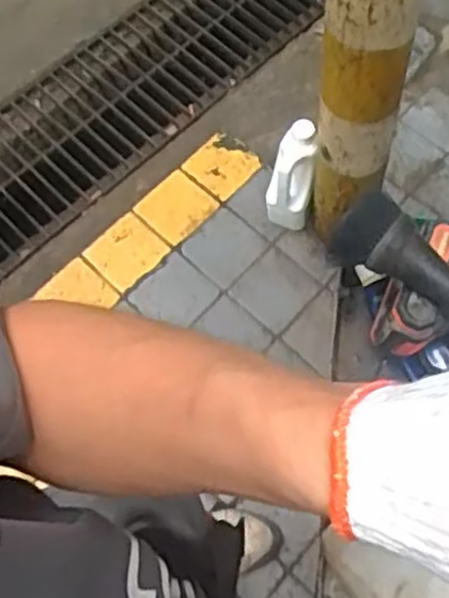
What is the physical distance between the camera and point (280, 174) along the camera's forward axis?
1557 millimetres

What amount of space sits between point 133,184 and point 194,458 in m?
1.617

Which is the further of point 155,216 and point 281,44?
point 281,44

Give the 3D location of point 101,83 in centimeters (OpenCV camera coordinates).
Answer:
(-34.2, -59.6, 202.8)

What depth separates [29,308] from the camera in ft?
1.276

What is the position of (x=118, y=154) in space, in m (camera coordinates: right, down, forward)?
(-0.276, -0.380, 1.937)

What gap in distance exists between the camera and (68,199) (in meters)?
1.887

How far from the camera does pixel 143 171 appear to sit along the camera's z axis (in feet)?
6.260

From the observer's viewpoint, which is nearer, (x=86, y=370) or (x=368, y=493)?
(x=368, y=493)

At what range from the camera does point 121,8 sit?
2.004 metres

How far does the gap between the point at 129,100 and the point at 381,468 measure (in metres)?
1.849

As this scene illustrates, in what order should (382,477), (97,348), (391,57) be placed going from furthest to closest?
(391,57) > (97,348) > (382,477)

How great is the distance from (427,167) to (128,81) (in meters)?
0.852

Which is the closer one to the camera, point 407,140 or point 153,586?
point 153,586

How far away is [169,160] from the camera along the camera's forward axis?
6.266 ft

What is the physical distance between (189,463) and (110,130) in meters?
1.723

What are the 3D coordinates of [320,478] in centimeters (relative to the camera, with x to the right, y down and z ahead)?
(3.3, 5.9, 26.6)

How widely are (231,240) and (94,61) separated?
0.710m

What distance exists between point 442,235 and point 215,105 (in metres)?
1.407

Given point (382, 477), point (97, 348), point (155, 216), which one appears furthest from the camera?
point (155, 216)

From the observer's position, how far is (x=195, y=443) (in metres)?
0.319

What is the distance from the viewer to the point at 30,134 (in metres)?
1.985

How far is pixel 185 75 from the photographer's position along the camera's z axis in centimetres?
203.0
